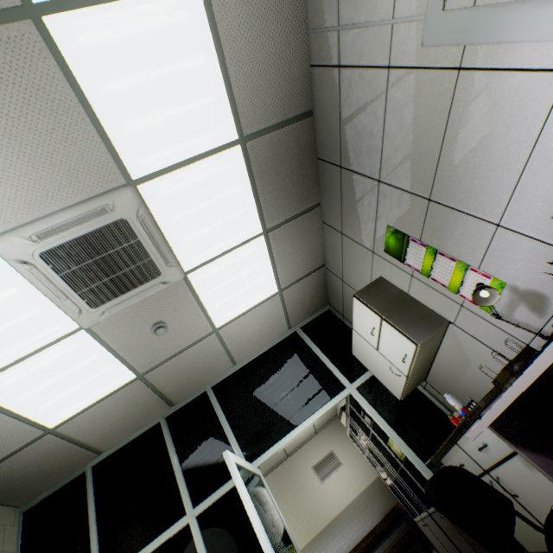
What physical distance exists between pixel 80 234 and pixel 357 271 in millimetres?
2839

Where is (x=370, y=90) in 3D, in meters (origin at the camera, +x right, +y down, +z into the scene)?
(0.70, -1.39, 2.06)

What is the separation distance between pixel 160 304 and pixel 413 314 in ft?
8.34

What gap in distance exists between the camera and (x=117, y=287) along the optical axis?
247 centimetres

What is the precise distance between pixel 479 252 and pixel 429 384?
2025mm

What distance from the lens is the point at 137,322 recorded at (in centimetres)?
286

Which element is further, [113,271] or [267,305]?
[267,305]

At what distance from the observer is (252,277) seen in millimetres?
3410

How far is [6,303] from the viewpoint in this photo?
214cm

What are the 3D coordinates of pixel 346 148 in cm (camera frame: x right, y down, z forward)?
(65, -118, 255)

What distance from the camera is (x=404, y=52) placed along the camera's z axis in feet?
5.68

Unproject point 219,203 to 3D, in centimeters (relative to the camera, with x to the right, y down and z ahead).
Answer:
(-55, -70, 265)

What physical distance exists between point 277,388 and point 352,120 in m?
3.31

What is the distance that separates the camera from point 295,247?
353cm

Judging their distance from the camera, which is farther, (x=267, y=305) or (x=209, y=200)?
(x=267, y=305)

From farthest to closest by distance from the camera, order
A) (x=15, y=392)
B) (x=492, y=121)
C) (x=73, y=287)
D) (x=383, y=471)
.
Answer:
(x=383, y=471), (x=15, y=392), (x=73, y=287), (x=492, y=121)

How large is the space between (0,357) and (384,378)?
3769 millimetres

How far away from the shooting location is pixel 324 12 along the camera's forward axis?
6.77 feet

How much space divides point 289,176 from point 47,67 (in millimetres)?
1983

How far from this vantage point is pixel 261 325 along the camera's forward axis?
400 centimetres

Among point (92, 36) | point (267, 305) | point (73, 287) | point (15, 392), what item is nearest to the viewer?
point (92, 36)

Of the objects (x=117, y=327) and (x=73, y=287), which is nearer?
(x=73, y=287)

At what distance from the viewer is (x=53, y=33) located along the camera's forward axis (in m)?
1.57
